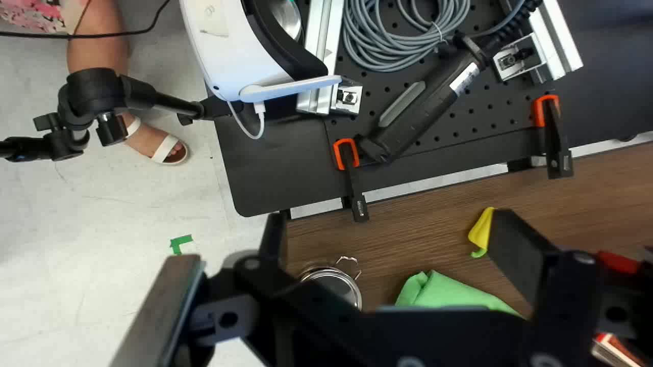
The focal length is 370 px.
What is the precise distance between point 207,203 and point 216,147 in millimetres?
193

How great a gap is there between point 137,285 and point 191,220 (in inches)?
11.78

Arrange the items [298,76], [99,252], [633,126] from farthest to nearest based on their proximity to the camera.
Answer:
[99,252] > [633,126] > [298,76]

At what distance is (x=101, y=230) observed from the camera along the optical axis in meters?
1.278

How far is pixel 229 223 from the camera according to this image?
128.7 cm

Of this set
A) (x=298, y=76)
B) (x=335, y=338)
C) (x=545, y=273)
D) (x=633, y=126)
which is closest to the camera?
(x=335, y=338)

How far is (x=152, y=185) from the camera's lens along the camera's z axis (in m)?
1.267

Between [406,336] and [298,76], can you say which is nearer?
[406,336]

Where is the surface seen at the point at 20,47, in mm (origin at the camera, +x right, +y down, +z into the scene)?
(-964, -432, 1172)

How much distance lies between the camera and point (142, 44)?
46.57 inches

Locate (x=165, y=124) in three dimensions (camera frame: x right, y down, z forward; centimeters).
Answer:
(-54.2, -20.3, 124.4)

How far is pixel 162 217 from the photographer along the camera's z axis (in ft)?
4.198

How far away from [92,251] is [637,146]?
1486 mm

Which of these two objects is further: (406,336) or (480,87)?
(480,87)

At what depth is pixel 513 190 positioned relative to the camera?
1.792 feet

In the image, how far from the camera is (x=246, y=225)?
50.77 inches

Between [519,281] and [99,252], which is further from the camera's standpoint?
[99,252]

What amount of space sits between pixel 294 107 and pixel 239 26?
0.135m

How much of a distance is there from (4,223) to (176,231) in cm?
57.1

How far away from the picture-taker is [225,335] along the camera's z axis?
0.115m

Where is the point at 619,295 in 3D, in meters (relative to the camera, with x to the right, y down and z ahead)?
(0.086, 0.033, 0.111)

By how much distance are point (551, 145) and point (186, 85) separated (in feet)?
3.505

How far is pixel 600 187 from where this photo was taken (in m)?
0.549
